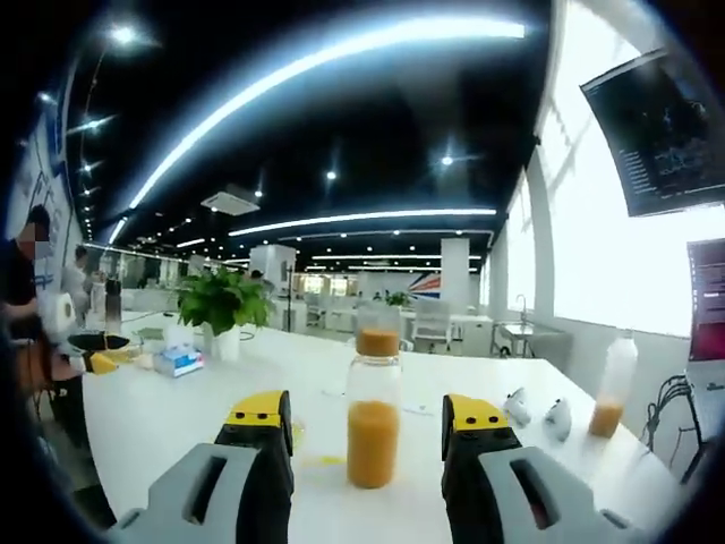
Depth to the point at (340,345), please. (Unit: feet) 3.9
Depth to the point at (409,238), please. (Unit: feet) 17.7
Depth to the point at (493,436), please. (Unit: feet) 0.2
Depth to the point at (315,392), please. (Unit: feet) 1.8
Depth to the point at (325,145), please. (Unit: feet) 8.6
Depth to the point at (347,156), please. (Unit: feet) 9.3
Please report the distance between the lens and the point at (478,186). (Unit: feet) 10.7
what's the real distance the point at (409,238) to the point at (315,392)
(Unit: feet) 16.7
